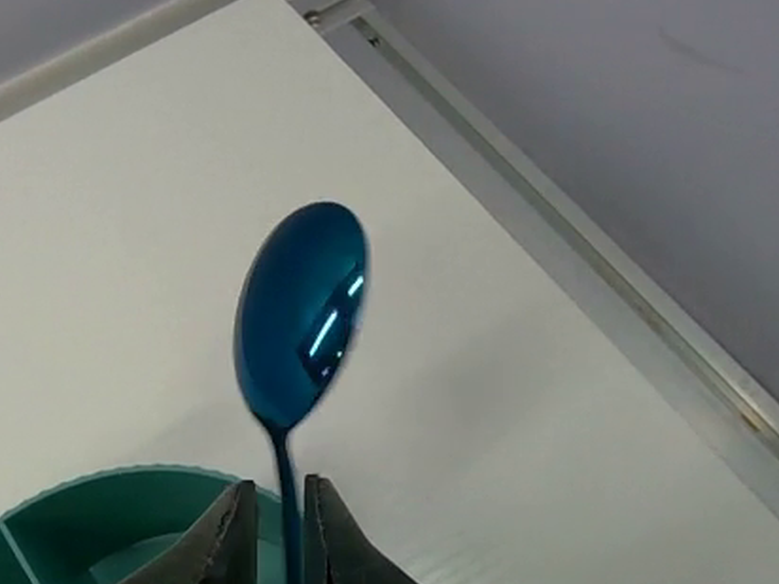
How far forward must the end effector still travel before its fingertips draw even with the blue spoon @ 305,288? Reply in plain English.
The gripper's remaining advance to be level with the blue spoon @ 305,288 is 4.7 centimetres.
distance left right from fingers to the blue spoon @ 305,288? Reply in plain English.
The off-center distance of the blue spoon @ 305,288 from the gripper centerline is 0.5 centimetres right.
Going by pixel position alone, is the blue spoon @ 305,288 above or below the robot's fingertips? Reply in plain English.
In the image, the blue spoon @ 305,288 is above the robot's fingertips.
